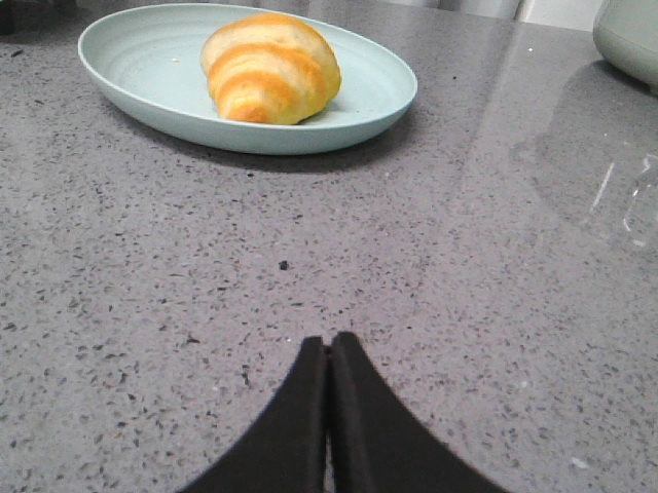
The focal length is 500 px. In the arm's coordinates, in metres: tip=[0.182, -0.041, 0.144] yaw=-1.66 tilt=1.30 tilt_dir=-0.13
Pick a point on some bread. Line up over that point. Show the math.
Bread: pixel (269, 69)
Where the gripper would land: (319, 462)
Offset right in the image ≈ -0.031 m
Offset up in the image ≈ 0.198 m
Image right, in the arm's axes = (cos(yaw), sin(yaw)) = (cos(-1.66), sin(-1.66)) = (-0.089, -0.996)
Image up, in the arm's axes = (-sin(yaw), cos(yaw)) = (0.996, -0.089)
Move = offset right * image right + offset up * image up = -0.031 * (-0.089, -0.996) + 0.198 * (0.996, -0.089) = (0.200, 0.013) m
Target = tip + move = (0.182, -0.041) + (0.200, 0.013) = (0.382, -0.028) m
Length of the move = sqrt(0.200^2 + 0.013^2) = 0.200 m
Lined up already (within 0.02 m)? 0.200 >= 0.02, so no
